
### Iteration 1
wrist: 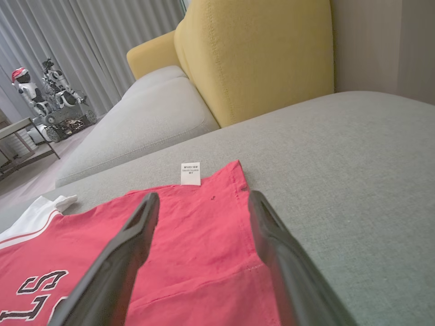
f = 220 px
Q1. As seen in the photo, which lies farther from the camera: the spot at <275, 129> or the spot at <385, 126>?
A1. the spot at <275, 129>

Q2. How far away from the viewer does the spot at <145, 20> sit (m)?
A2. 3.209 m

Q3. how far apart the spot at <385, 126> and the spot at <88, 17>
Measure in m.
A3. 3.920 m


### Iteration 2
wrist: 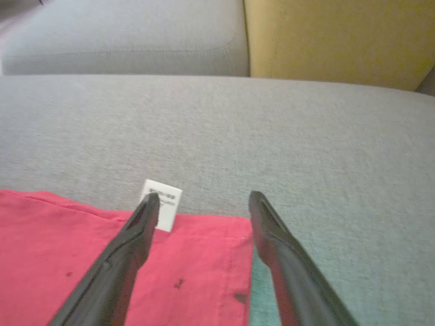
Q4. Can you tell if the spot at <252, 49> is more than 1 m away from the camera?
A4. no

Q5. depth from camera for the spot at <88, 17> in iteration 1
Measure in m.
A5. 3.059 m

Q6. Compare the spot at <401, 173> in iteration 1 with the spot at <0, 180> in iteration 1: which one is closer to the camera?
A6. the spot at <401, 173> in iteration 1

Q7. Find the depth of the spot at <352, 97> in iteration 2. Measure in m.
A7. 0.287 m

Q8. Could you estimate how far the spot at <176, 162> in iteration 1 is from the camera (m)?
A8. 0.377 m

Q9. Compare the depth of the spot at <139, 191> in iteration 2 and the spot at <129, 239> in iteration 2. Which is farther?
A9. the spot at <139, 191> in iteration 2

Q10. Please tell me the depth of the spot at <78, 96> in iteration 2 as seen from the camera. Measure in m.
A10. 0.269 m

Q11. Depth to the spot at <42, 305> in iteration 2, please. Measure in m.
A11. 0.117 m

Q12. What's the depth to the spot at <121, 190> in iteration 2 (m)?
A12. 0.175 m

